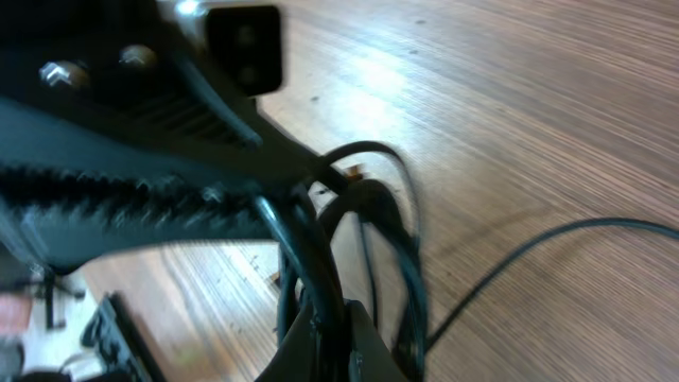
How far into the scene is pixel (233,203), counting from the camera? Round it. Approx. 9 cm.
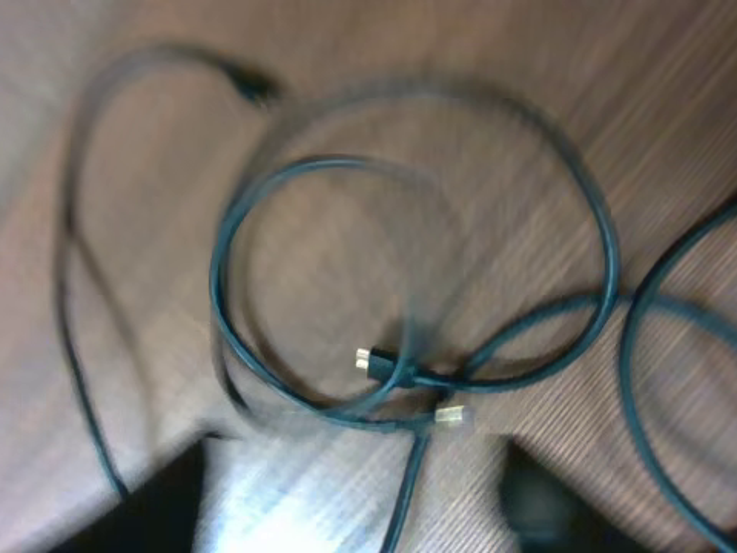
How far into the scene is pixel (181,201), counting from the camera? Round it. Approx. 27 cm.
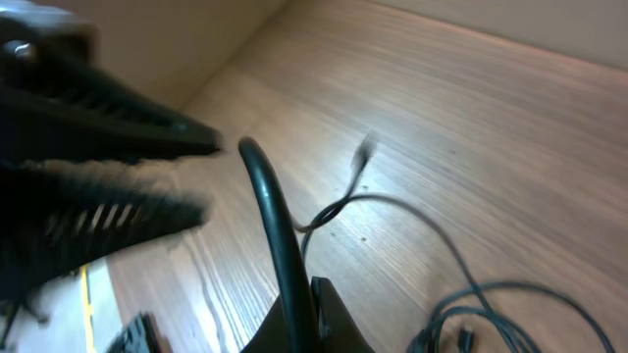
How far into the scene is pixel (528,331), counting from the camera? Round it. Approx. 32 cm.
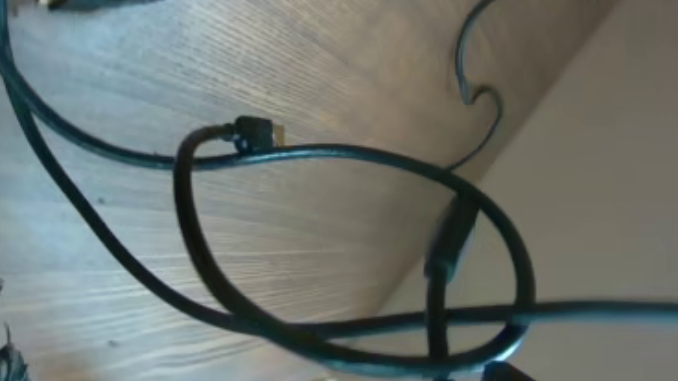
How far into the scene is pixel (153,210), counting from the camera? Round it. Approx. 35 cm.
